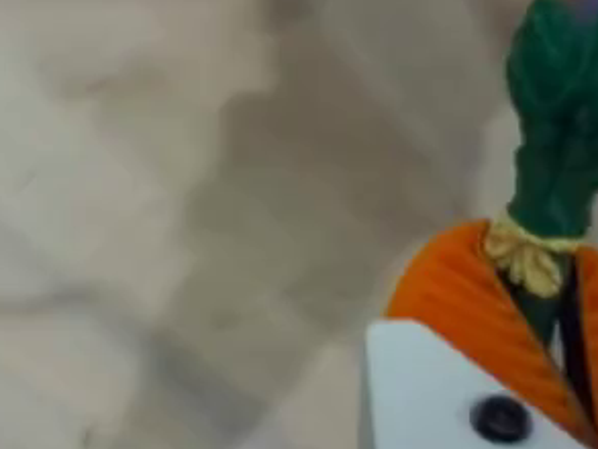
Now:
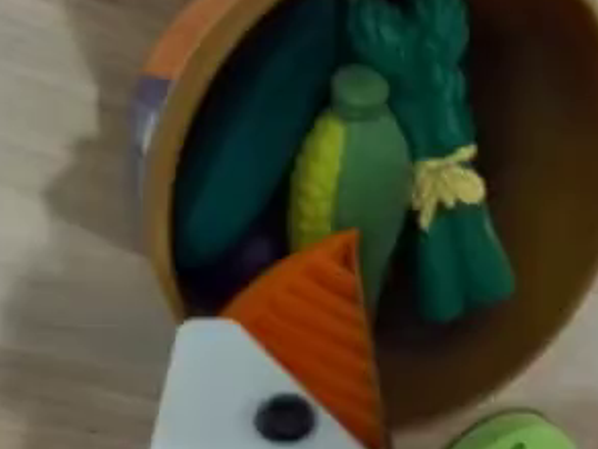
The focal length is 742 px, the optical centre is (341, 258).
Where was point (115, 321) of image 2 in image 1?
[447, 138]
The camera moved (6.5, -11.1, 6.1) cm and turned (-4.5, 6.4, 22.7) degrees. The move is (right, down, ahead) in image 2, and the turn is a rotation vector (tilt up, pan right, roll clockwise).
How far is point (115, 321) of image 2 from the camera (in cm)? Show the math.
In image 1: (447, 138)
Lens distortion: small
With the camera's turn undone = (447, 138) rotated by (4.5, -6.4, -22.7) degrees = (300, 64)
Disparity in y = 64 - 321 = -257 px
Pixels from centre = 64 - 258 = -194 px
Depth = (focal length * move down - pixels from centre * move ahead) / disparity = (742 * (-11.1) - (-194) * 6.1) / (-257) = (-8236.2 - (-1183.4)) / (-257) = -7052.8 / (-257) = 27.4 cm
